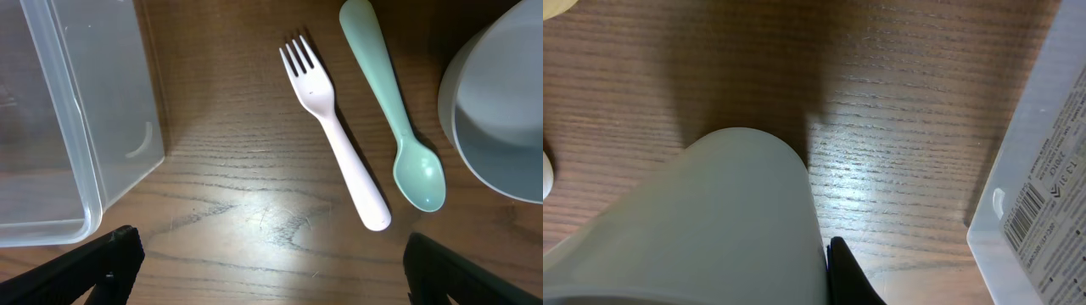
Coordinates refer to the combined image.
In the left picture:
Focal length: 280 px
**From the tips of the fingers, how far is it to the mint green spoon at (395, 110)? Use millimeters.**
146 millimeters.

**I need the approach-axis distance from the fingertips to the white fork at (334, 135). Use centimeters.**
11.9 centimeters.

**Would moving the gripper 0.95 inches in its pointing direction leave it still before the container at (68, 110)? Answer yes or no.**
Yes.

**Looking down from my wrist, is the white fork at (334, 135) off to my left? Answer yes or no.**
No.

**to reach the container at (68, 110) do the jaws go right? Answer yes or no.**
No.

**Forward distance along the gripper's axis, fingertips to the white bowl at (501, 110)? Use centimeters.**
11.2 centimeters.

